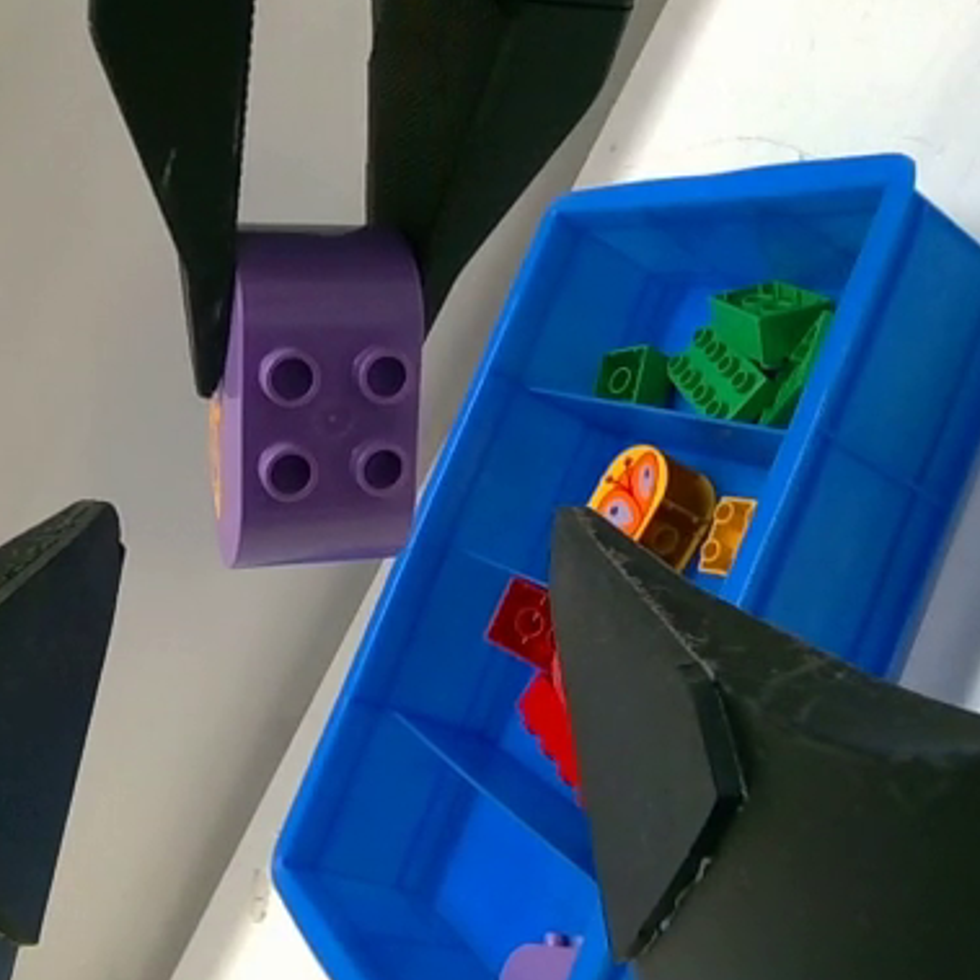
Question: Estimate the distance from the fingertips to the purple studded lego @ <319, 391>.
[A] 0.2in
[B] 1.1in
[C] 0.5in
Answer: [B] 1.1in

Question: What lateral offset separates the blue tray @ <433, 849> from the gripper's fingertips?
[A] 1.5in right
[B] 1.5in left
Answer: [A] 1.5in right

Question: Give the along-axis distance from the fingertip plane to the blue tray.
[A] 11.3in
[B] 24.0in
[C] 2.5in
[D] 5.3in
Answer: [C] 2.5in

